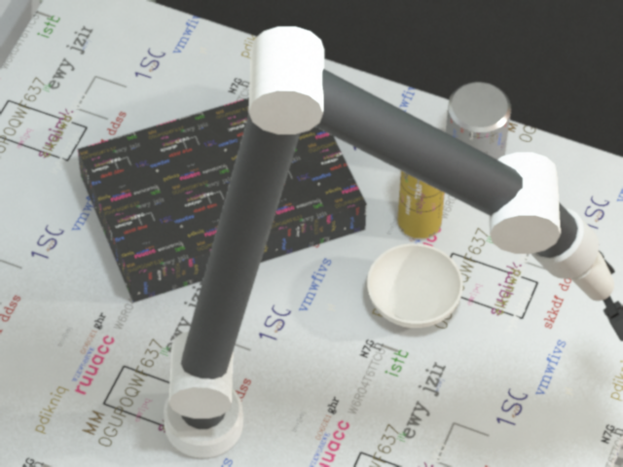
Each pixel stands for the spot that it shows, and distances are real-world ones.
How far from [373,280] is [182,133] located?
29.6 cm

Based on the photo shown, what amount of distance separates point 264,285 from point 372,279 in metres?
0.129

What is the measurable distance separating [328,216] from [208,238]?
5.63 inches

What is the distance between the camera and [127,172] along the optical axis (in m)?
2.908

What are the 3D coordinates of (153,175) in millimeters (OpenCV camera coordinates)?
(-186, -68, 2906)

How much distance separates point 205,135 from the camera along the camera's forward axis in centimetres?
294.0

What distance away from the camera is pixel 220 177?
2905 millimetres

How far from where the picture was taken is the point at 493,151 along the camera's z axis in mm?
2923

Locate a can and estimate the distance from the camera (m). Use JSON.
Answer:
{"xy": [480, 118], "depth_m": 2.891}

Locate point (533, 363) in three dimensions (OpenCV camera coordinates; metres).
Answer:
(0.255, 0.149, 2.830)

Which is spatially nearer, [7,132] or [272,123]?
[272,123]

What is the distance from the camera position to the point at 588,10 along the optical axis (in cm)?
324.6

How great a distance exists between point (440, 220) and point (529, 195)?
0.570 metres

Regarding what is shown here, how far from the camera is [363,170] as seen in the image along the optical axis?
298.2 centimetres

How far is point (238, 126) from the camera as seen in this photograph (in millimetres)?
2948

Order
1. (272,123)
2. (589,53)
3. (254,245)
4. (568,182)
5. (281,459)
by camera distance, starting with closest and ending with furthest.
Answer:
(272,123) < (254,245) < (281,459) < (568,182) < (589,53)

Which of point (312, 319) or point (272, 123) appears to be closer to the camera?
point (272, 123)

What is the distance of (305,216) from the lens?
287.5 cm

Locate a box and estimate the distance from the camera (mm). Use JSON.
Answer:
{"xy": [185, 189], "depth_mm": 2895}
